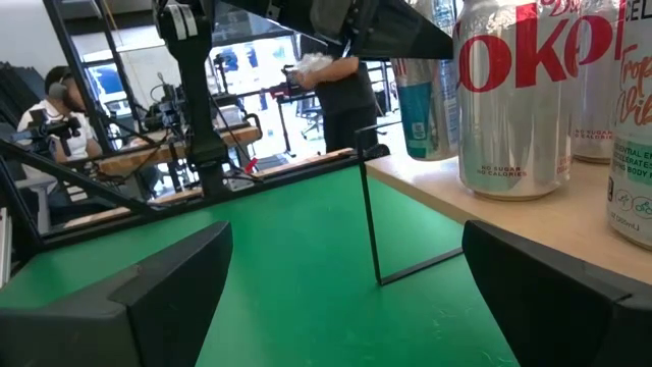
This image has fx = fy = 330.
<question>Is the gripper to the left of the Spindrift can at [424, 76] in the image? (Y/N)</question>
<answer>Y.</answer>
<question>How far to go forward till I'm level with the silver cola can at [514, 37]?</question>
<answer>3.4 inches.</answer>
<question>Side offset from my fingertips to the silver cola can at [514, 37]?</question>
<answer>Right: 3.4 inches.</answer>
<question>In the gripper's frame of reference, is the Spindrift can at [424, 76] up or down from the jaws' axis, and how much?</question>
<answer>Up: 1.7 inches.</answer>
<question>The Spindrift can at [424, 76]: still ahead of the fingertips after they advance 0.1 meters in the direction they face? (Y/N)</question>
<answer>Y.</answer>
